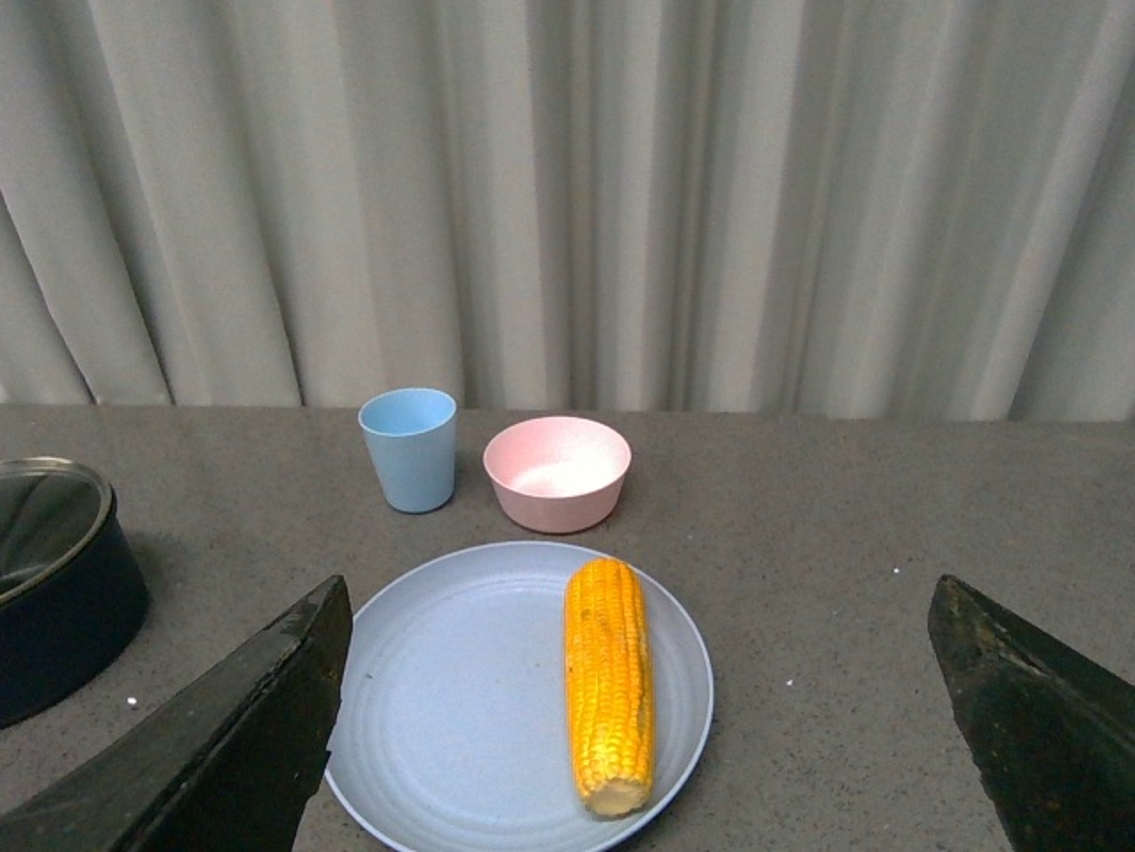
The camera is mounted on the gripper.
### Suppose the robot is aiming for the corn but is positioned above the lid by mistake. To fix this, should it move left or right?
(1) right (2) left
1

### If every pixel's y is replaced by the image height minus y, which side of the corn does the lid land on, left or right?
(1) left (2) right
1

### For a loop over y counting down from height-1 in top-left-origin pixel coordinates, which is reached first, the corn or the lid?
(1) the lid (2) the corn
2

